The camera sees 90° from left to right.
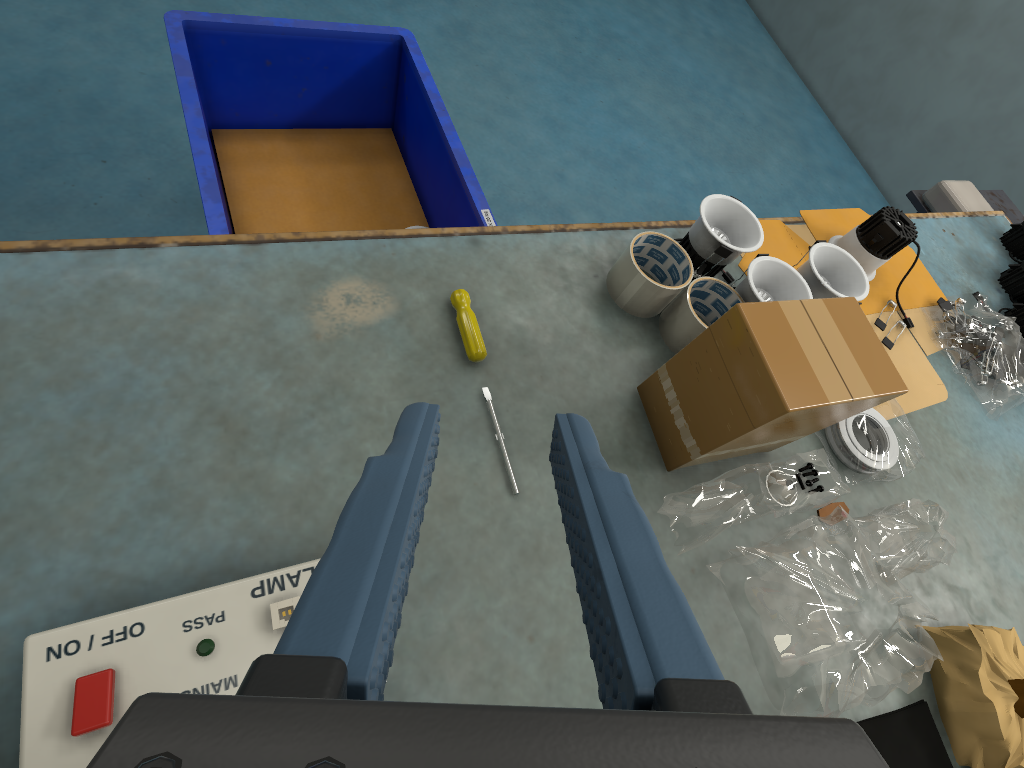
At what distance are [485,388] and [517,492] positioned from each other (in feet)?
0.36

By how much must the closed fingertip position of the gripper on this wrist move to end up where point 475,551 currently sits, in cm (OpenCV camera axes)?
(-2.6, 13.0, 27.7)

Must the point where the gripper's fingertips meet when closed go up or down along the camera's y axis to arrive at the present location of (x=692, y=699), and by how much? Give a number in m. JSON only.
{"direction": "down", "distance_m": 0.027}

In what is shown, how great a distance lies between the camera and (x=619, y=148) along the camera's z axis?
202.4 cm

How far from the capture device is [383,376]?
1.605 ft

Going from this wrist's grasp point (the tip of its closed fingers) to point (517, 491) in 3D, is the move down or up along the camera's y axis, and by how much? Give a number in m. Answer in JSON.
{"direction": "down", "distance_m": 0.084}

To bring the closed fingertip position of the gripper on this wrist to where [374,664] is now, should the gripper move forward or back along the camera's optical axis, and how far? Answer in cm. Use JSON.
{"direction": "back", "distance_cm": 9.3}

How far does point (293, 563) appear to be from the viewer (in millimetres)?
400

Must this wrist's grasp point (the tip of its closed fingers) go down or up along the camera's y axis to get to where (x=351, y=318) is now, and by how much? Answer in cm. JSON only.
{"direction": "up", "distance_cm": 8.0}

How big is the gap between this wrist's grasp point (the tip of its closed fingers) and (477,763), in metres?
0.12

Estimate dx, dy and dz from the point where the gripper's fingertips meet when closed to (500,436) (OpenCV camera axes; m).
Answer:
(-0.006, 0.035, 0.325)

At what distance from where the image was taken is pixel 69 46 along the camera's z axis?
57.55 inches

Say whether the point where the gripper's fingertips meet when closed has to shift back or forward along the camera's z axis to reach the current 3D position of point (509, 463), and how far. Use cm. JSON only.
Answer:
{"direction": "forward", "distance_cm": 31.5}

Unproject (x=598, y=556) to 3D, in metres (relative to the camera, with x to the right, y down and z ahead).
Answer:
(0.017, 0.034, 0.099)

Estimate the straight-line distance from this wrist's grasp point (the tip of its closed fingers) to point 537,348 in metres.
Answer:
0.39

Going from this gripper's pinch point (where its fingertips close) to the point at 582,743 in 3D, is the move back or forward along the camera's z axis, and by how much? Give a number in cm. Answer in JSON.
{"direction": "back", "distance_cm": 11.4}

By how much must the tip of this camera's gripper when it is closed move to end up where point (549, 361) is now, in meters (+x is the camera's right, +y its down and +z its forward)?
(0.046, -0.040, 0.386)

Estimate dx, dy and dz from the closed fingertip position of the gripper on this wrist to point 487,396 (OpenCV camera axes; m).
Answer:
(-0.019, -0.003, 0.340)
